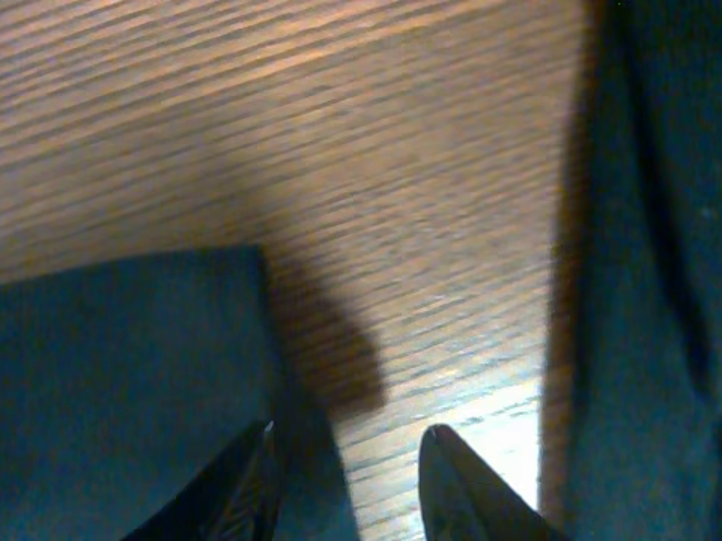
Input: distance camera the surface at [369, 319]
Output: 11 centimetres.
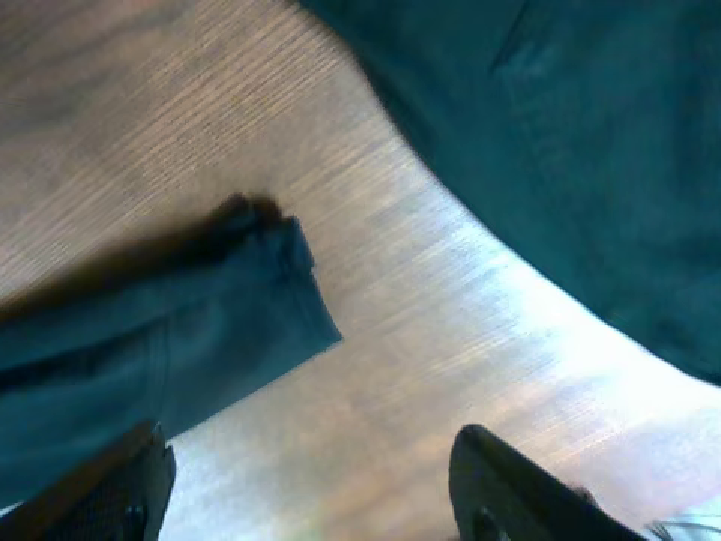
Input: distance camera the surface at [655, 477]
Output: 29 centimetres.
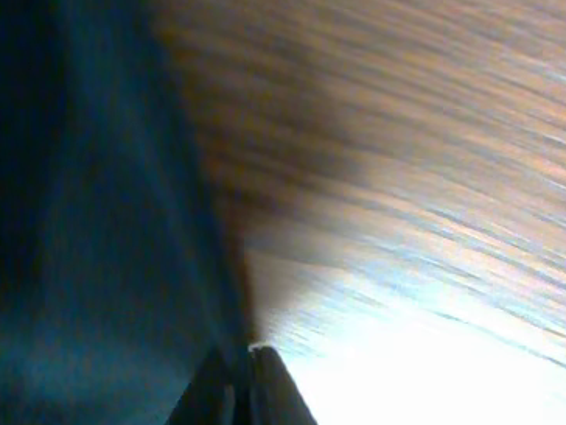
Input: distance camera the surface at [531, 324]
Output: 11 centimetres.
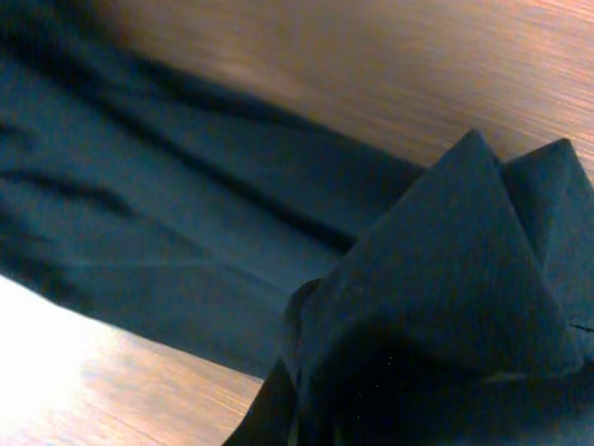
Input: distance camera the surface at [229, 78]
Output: 26 centimetres.
